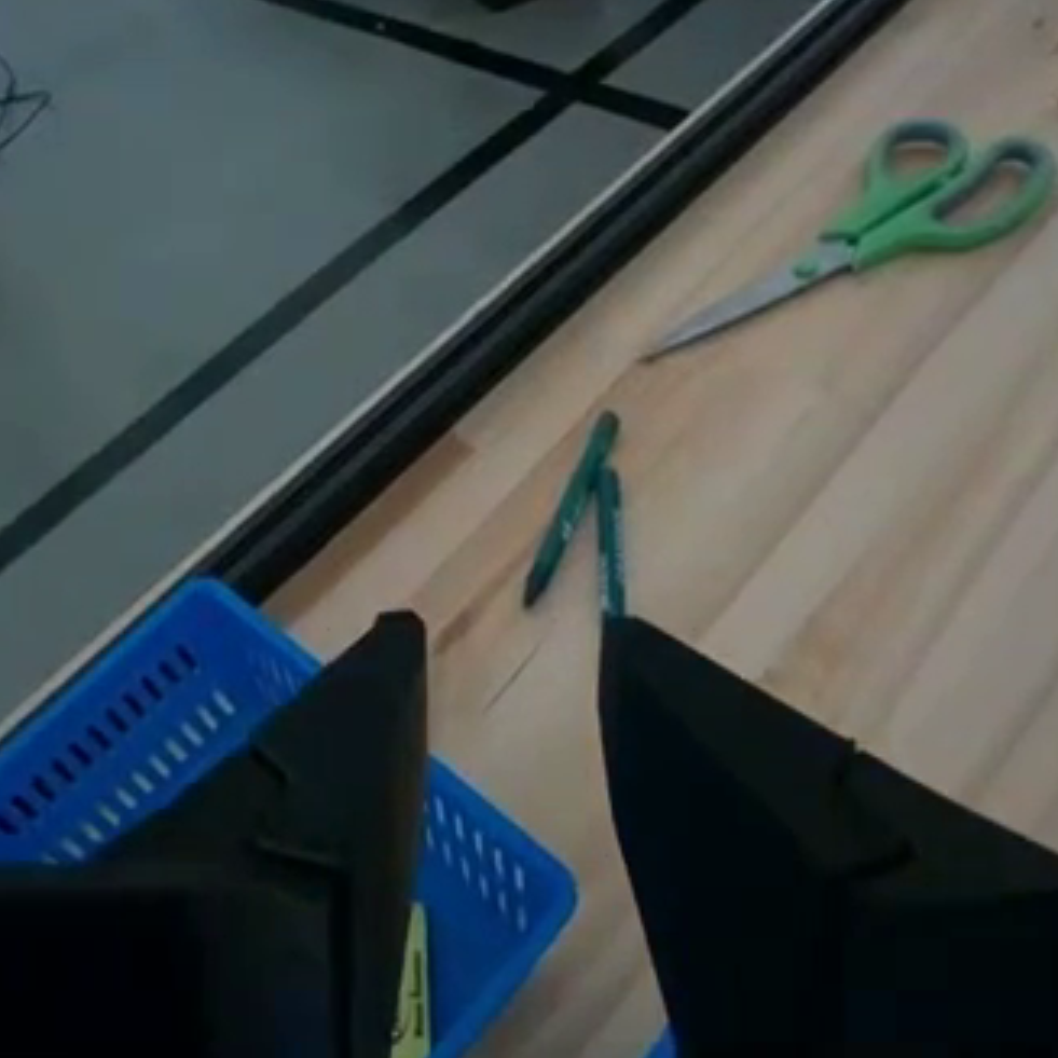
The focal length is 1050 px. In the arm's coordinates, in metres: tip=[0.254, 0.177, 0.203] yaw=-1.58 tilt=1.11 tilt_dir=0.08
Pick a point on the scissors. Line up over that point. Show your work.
Scissors: at (894, 224)
Where the gripper would land: below the image
Offset right in the image ≈ 0.147 m
Offset up in the image ≈ 0.314 m
Image right, in the arm's axes = (cos(yaw), sin(yaw)) = (cos(-1.58), sin(-1.58)) = (-0.009, -1.000)
Image up, in the arm's axes = (-sin(yaw), cos(yaw)) = (1.000, -0.009)
Move = offset right * image right + offset up * image up = 0.147 * (-0.009, -1.000) + 0.314 * (1.000, -0.009) = (0.313, -0.150) m
New position = tip + move = (0.254, 0.177) + (0.313, -0.150) = (0.567, 0.027) m
Length of the move = sqrt(0.313^2 + (-0.150)^2) = 0.347 m
Lined up to begin with (within 0.02 m)? 0.347 >= 0.02, so no
